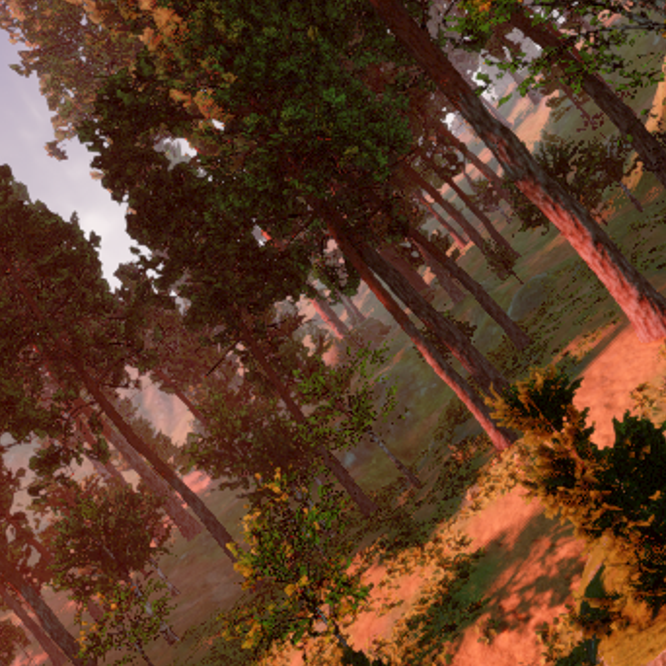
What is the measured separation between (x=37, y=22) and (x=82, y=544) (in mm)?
52611

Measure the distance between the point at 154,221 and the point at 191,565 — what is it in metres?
26.8

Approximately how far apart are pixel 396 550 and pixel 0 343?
21158mm

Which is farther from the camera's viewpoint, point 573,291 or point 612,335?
point 573,291

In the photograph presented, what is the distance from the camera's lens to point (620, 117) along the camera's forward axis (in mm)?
27660

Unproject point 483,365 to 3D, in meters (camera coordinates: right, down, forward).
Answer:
(6.38, 1.37, 26.93)

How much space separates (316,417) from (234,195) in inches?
454

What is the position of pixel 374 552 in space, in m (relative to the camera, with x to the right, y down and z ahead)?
(1.66, 8.99, 25.80)

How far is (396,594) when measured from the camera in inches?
829

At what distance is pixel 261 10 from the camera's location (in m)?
22.8

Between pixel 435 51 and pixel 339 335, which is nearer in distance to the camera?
pixel 435 51

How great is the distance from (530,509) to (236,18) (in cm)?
1855

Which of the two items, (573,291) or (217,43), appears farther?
(573,291)

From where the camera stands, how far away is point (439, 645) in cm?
1733

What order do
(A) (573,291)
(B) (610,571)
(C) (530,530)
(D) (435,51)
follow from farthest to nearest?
(A) (573,291), (D) (435,51), (C) (530,530), (B) (610,571)

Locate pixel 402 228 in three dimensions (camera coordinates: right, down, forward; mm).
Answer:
(3260, -5017, 30074)

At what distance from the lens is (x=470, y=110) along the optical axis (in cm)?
2164

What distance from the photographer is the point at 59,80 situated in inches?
2438

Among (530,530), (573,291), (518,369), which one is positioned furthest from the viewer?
(573,291)

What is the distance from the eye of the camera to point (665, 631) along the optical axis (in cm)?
863

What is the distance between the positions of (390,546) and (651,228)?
21110 millimetres

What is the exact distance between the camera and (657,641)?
865 centimetres

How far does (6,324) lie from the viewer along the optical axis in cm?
2995
